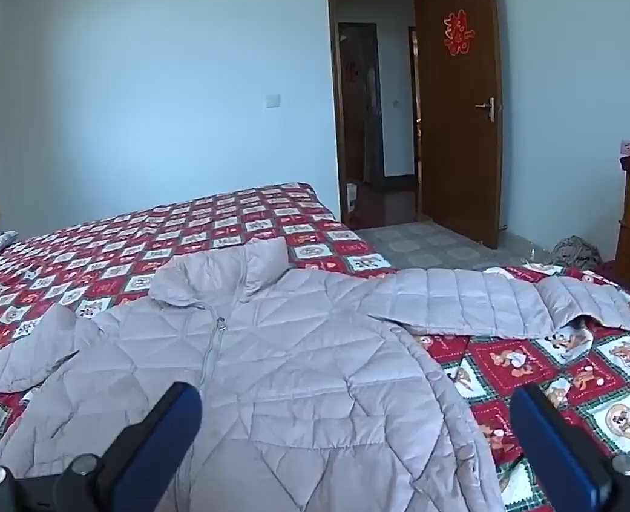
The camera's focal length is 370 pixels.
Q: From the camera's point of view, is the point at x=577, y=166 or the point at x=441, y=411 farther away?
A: the point at x=577, y=166
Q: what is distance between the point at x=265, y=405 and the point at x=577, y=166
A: roughly 1.92 m
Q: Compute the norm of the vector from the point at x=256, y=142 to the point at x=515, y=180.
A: roughly 1.71 m
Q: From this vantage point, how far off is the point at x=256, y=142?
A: roughly 2.44 m
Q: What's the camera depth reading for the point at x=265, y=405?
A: roughly 0.34 m
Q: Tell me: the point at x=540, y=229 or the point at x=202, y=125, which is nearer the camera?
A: the point at x=540, y=229
